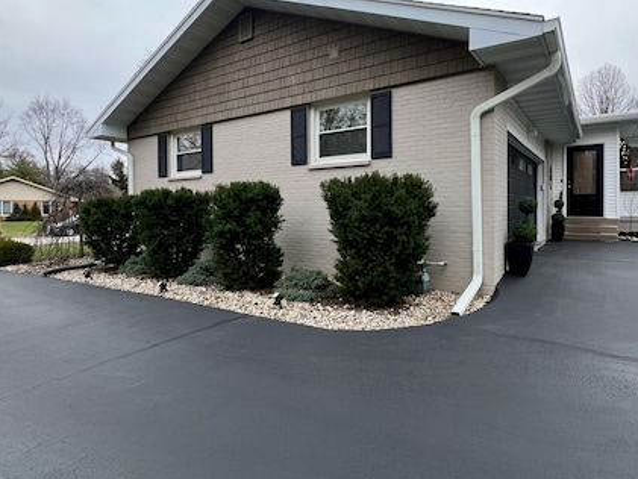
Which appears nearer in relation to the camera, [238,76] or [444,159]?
[444,159]

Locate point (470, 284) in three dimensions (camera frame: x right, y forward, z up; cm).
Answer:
(208, 532, -60)

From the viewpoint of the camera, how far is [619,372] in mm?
3124

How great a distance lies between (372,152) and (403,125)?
0.67 meters

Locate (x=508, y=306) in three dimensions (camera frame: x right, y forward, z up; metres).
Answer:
(2.40, 4.91, -0.84)

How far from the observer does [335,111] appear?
6923mm

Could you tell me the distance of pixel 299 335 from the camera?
4.30 meters

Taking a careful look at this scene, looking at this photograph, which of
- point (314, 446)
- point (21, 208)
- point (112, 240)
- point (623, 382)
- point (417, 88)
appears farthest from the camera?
point (21, 208)

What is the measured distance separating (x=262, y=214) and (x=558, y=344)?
4.32 meters

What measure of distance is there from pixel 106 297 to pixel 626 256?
982 centimetres

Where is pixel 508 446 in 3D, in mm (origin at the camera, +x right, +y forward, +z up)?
(1077, 2251, -1166)

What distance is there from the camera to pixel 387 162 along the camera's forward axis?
20.4 feet

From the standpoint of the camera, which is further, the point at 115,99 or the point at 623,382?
the point at 115,99

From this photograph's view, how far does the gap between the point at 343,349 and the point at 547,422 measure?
1.83 m

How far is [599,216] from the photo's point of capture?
11136mm

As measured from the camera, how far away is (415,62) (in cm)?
575

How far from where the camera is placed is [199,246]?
25.4ft

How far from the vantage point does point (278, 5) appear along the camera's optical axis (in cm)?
681

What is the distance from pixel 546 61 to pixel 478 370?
4086 mm

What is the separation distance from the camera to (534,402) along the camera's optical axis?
8.95 feet

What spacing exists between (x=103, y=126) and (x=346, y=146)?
6.67 metres

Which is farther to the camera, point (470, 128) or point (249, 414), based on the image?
point (470, 128)

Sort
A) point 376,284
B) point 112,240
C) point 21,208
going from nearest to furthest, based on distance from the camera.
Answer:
point 376,284 → point 112,240 → point 21,208
